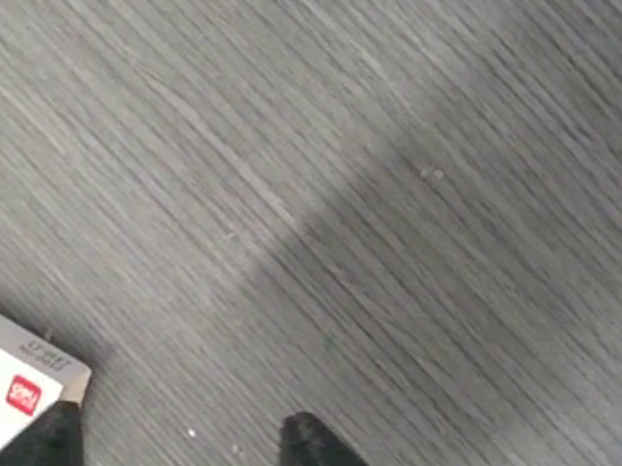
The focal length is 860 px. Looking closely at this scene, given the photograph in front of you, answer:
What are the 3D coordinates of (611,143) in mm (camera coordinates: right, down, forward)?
(59, -17, 181)

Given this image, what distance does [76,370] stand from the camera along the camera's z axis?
0.20m

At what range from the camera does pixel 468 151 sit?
18.7 cm

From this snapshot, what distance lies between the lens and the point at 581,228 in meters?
0.18

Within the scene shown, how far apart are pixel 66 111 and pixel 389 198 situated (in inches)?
3.11

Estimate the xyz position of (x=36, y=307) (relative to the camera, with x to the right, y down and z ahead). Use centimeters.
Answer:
(-7.1, 1.9, 21.3)

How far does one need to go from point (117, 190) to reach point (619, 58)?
111 mm

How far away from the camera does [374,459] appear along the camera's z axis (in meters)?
0.20

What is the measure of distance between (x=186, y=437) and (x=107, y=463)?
2.5 cm

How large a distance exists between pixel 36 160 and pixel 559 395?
5.24 inches

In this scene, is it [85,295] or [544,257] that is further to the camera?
[85,295]

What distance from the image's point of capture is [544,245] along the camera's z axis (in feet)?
0.61

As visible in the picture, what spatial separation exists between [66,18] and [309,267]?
81 mm

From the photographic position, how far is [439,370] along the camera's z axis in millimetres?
195

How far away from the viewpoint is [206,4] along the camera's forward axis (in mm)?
192

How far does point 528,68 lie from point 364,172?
3.8cm

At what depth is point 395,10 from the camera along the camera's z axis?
0.606 feet

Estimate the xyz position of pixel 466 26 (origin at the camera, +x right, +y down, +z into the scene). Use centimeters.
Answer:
(3.0, -4.1, 18.3)

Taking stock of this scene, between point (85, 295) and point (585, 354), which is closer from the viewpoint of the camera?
point (585, 354)

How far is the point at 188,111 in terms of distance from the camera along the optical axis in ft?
0.65
